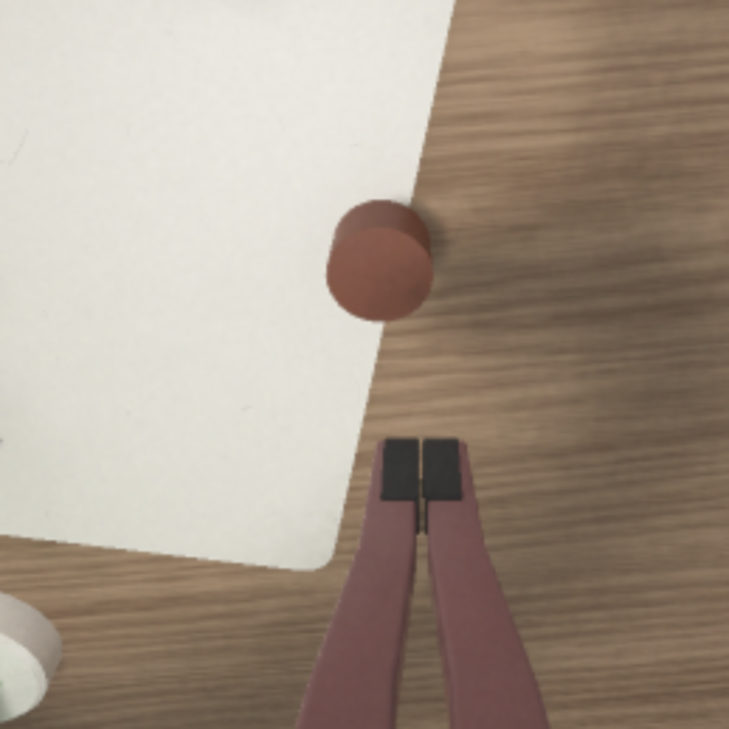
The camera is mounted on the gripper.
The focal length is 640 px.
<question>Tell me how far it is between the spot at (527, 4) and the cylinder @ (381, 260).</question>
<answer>9.9 centimetres</answer>
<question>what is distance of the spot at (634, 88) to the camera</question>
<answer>20.7 centimetres</answer>
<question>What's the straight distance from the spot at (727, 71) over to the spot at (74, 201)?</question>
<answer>24.2 centimetres</answer>
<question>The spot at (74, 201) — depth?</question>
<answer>24.3 centimetres</answer>
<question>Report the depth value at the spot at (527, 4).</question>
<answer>19.3 centimetres</answer>
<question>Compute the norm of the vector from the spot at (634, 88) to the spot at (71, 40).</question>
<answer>19.4 centimetres</answer>
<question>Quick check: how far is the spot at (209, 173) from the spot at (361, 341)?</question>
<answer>9.2 centimetres</answer>
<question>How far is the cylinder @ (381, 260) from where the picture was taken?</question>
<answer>22.3 centimetres</answer>
